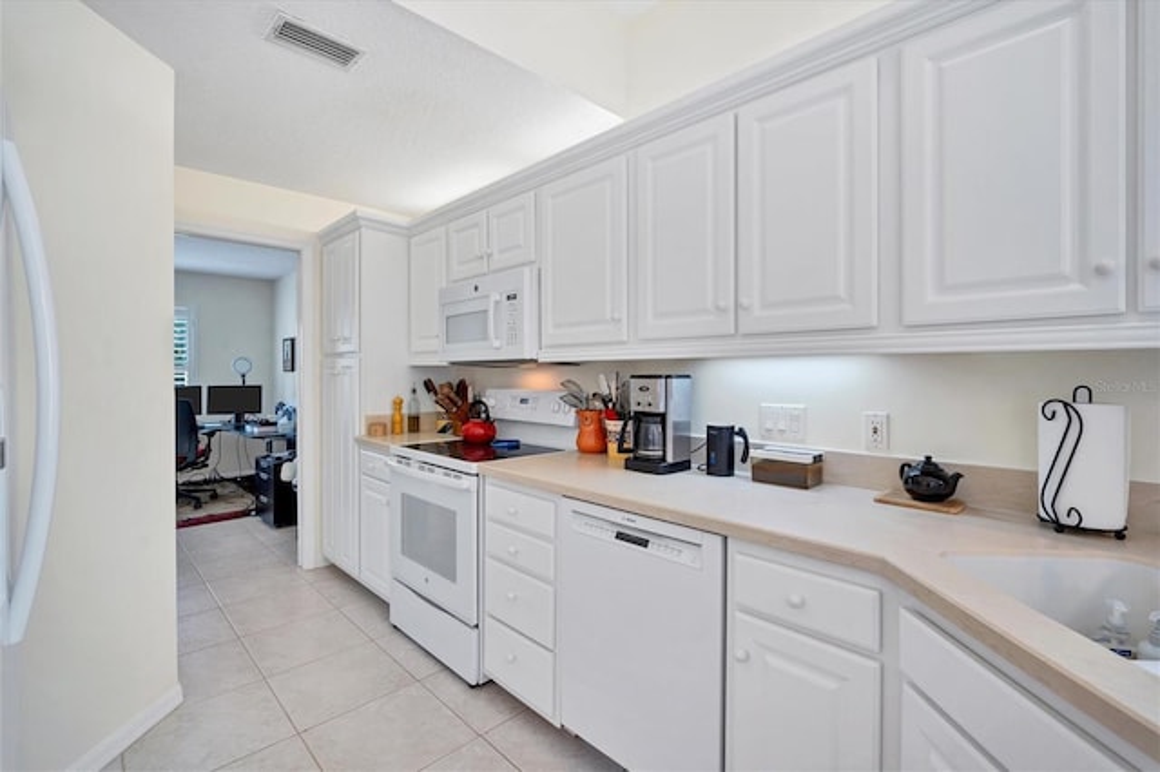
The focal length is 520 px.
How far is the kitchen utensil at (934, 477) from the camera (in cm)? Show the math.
Edges: (898, 474), (963, 474)
Actual size ~ 17.5 cm
Size in the image = 963 - 898 = 65 px
Distance = focal length * actual size / size in the image = 520 * 17.5 / 65 = 140.0 cm
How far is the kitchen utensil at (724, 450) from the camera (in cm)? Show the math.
Edges: (727, 425), (727, 476)
Actual size ~ 18.3 cm
Size in the image = 476 - 425 = 51 px
Distance = focal length * actual size / size in the image = 520 * 18.3 / 51 = 186.6 cm
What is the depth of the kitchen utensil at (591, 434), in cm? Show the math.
Edges: (591, 408), (591, 454)
Actual size ~ 21.1 cm
Size in the image = 454 - 408 = 46 px
Distance = focal length * actual size / size in the image = 520 * 21.1 / 46 = 238.5 cm
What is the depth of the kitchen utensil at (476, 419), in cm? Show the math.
Edges: (478, 397), (478, 445)
Actual size ~ 25.6 cm
Size in the image = 445 - 397 = 48 px
Distance = focal length * actual size / size in the image = 520 * 25.6 / 48 = 277.3 cm
